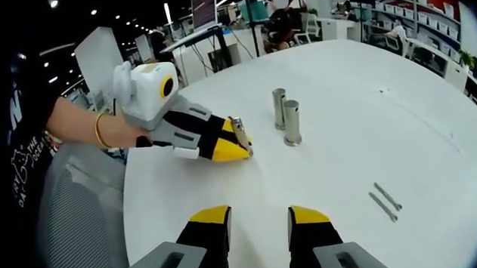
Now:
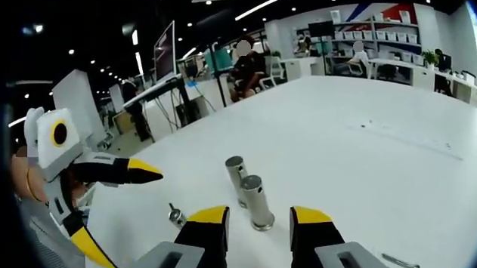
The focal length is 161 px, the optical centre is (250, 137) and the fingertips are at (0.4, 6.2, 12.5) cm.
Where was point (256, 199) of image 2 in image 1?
[292, 118]
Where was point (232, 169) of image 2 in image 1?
[276, 96]
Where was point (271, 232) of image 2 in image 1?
[297, 148]
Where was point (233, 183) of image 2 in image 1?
[275, 107]
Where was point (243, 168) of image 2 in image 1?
[285, 97]
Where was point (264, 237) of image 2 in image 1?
[292, 151]
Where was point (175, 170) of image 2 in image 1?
[219, 104]
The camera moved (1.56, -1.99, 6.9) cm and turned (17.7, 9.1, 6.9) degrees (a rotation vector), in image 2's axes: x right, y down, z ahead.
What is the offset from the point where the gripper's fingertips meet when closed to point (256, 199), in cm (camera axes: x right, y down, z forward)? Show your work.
Match in image 1: (292, 118)
Lens distortion: too large to triangulate
Estimated depth ≈ 12.8 cm
Right of the camera ≈ 0.5 cm
Down from the camera ≈ 5.2 cm
Offset = (right, down, depth) − fingertips = (0.5, 5.2, 12.8) − (0.4, 6.2, 12.5) = (0.1, -1.0, 0.3) cm
Is that point where the fingertips would close? yes
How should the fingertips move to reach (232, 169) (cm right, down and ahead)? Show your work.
Match in image 1: (276, 96)
Lens distortion: small
Corrected for the turn = (276, 96) rotated by (-17.7, -9.1, -6.9) degrees = (248, 146)
Shift in y = 146 − 169 = -23 px
Pixels from centre = 146 − 137 = 9 px
Depth = (focal length × move down − pixels from centre × move ahead) ÷ shift = (161 × (-1.99) − 9 × 6.9) ÷ (-23) = (-320.39 − 62.1) ÷ (-23) = -382.49 ÷ (-23) = 16.6 cm
Right of the camera = (x − centre x) × depth ÷ focal length = (232 − 250) × 16.6 ÷ 161 = -1.9 cm
Down from the camera = (y − centre y) × depth ÷ focal length = (169 − 137) × 16.6 ÷ 161 = 3.3 cm
Offset = (right, down, depth) − fingertips = (-1.9, 3.3, 16.6) − (0.4, 6.2, 12.5) = (-2.3, -2.9, 4.1) cm
Is that point where the fingertips would close? no
